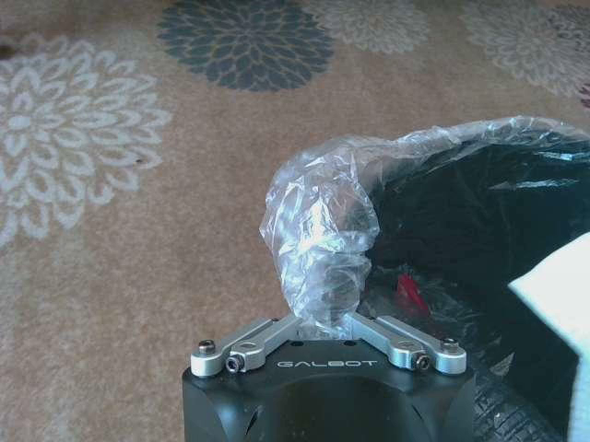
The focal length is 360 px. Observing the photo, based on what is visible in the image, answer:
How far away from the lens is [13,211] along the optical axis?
491 millimetres

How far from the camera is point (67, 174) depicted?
0.535m

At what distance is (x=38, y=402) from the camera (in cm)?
39.1

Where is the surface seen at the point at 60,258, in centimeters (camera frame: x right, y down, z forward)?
(-31.0, 4.3, 47.2)

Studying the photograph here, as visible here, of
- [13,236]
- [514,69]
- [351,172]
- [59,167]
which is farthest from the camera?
[514,69]

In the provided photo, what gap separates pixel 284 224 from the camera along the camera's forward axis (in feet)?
0.548

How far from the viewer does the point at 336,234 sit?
0.155m

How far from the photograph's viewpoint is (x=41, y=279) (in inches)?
17.90

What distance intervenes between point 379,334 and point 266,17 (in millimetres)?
862

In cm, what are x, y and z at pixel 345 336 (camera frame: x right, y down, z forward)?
(2.1, 4.8, 15.7)

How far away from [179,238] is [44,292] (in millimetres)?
175

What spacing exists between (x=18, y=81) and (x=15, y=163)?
177 mm

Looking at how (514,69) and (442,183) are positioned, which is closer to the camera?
(442,183)

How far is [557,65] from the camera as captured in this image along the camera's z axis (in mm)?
948

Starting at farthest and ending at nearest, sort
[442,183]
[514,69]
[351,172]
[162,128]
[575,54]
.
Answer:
[575,54] → [514,69] → [162,128] → [442,183] → [351,172]

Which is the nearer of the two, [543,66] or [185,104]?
[185,104]

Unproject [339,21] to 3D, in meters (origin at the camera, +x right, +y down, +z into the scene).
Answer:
(0.103, -0.493, 0.869)

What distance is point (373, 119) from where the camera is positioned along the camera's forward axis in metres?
0.717

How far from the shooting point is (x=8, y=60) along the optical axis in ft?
2.042

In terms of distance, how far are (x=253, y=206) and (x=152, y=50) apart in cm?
40.3

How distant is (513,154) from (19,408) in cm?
51.6

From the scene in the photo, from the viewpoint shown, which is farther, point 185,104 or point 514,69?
point 514,69

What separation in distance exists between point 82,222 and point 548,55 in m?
1.170
